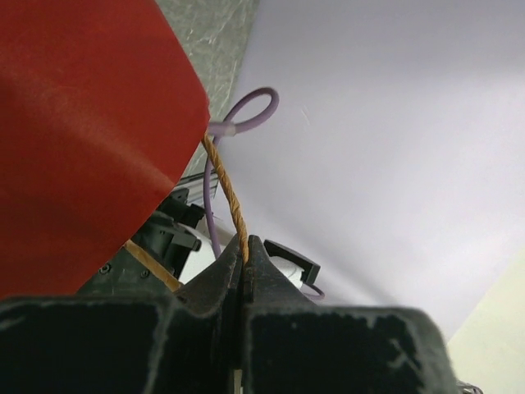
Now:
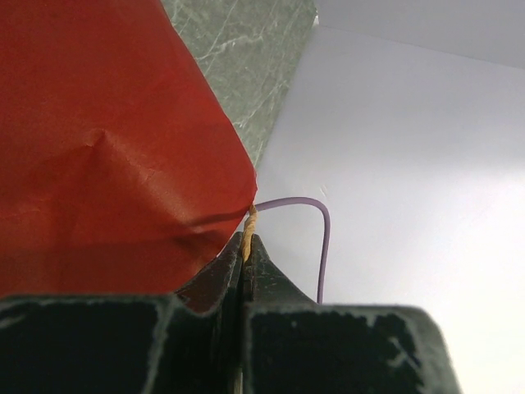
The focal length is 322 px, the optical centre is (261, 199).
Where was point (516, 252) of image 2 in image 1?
[496, 165]
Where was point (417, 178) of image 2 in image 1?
[402, 94]
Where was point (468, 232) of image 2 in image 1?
[452, 148]
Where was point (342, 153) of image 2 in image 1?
[323, 69]
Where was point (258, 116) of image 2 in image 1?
[229, 30]
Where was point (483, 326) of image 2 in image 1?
[459, 237]
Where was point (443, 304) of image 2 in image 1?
[423, 220]
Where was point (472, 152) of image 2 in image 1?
[461, 61]
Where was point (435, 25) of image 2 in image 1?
out of view
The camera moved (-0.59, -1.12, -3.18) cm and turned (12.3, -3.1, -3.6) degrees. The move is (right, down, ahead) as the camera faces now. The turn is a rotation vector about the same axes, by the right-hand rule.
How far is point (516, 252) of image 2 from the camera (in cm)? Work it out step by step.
Match in image 1: (496, 165)
Lens distortion: small
Without the rotation = (496, 165) rotated by (-12.3, 3.1, 3.6) degrees = (525, 251)
Shift in x = 525 - 516 = 9 px, too small to triangulate
Depth by eye: about 75.4 cm
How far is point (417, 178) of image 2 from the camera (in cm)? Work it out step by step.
Match in image 1: (402, 94)
Lens distortion: small
Without the rotation = (402, 94) rotated by (-12.3, 3.1, 3.6) degrees = (421, 174)
Shift in x = 421 - 417 = 4 px, too small to triangulate
Depth by eye: about 84.6 cm
